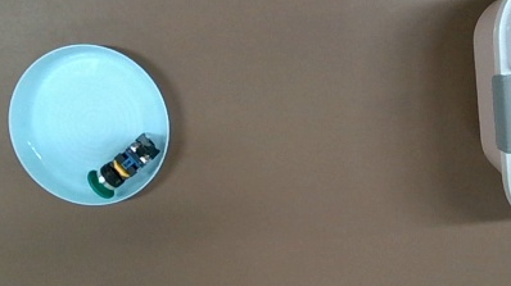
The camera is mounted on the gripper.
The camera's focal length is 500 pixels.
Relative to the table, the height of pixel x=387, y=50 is 0.0 cm.
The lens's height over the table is 55.7 cm.
